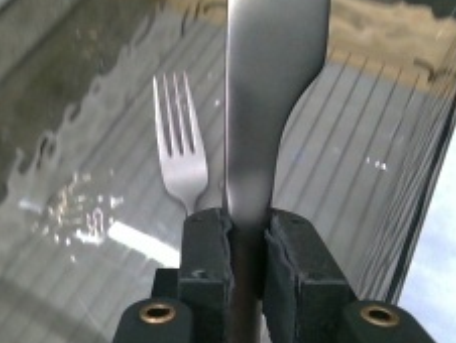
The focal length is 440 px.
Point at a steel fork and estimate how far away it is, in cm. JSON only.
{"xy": [180, 142], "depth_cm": 23.5}
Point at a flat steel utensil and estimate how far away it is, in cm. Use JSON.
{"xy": [271, 69], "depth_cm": 8.8}
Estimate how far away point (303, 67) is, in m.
0.088
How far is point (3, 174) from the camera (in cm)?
22.1
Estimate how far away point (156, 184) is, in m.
0.224
